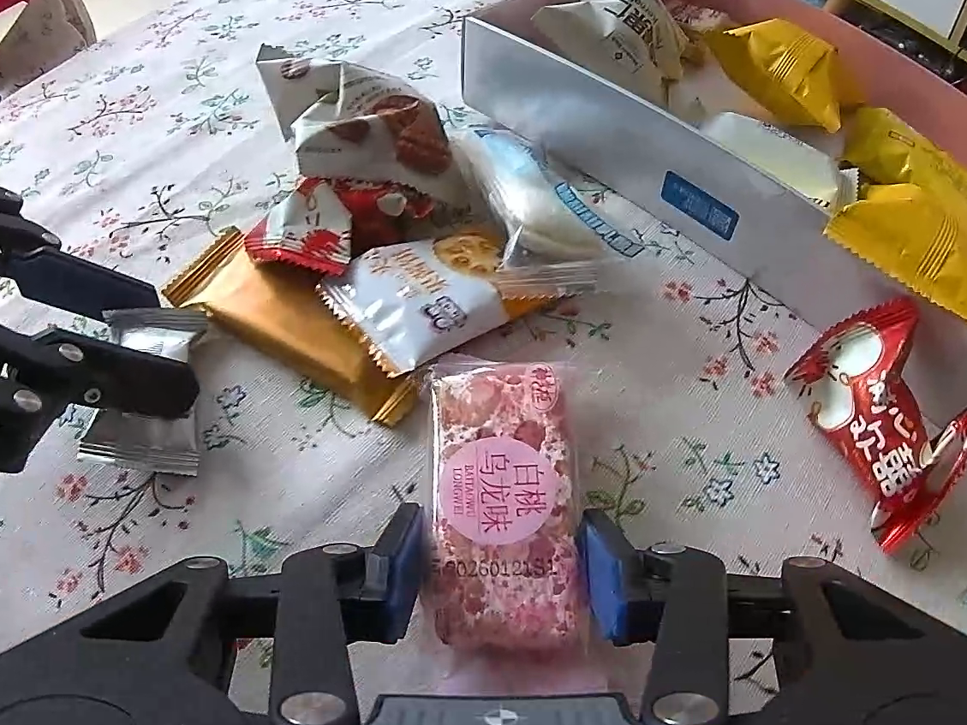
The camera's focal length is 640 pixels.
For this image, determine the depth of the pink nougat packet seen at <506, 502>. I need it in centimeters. around 13.4 centimeters
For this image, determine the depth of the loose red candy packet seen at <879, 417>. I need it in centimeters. around 16.3 centimeters
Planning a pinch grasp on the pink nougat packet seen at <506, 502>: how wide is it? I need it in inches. around 1.2 inches
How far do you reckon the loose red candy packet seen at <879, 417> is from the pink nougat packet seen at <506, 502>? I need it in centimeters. around 11.4 centimeters
